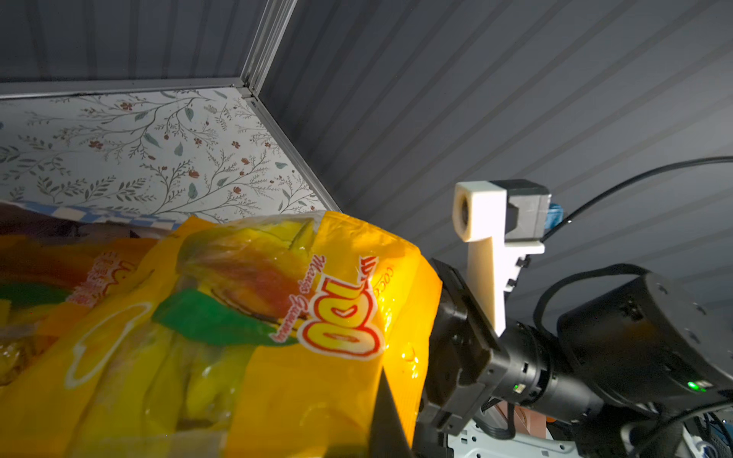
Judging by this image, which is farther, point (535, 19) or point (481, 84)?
point (481, 84)

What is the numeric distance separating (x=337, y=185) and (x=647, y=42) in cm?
59.0

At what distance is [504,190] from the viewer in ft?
0.466

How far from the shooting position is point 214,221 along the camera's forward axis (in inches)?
17.88

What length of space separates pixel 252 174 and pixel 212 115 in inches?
5.71

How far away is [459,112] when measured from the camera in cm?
47.8

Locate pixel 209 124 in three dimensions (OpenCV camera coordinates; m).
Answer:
(-0.325, -0.201, 0.529)

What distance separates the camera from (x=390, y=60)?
0.501 meters

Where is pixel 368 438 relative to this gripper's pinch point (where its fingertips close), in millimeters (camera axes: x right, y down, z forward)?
(1, -1, -29)

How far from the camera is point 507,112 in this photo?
441 millimetres

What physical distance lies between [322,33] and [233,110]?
0.253 metres

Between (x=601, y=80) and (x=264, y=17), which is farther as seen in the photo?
(x=264, y=17)

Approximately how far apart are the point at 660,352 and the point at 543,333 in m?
0.065

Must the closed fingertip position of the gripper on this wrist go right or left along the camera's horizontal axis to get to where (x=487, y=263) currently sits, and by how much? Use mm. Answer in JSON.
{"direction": "right", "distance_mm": 74}

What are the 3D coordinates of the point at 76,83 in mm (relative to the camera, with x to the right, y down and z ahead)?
(-465, -219, 410)

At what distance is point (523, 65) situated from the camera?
40.6 centimetres

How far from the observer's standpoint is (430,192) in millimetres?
573

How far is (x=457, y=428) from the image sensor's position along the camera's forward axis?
15.8 cm

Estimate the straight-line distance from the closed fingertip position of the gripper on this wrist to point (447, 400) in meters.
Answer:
0.085

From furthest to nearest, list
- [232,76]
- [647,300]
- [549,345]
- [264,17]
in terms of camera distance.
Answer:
1. [232,76]
2. [264,17]
3. [549,345]
4. [647,300]

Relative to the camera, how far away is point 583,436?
7.54 inches

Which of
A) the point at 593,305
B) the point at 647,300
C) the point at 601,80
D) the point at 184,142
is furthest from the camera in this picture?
the point at 184,142

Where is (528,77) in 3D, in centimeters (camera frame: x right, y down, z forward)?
(25.7, -22.6, 40.8)

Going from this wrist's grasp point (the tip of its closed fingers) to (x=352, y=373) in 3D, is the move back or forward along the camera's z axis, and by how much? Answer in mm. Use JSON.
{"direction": "back", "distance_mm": 18}

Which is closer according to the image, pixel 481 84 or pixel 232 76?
pixel 481 84

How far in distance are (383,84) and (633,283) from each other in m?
0.500

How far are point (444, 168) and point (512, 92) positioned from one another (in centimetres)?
16.4
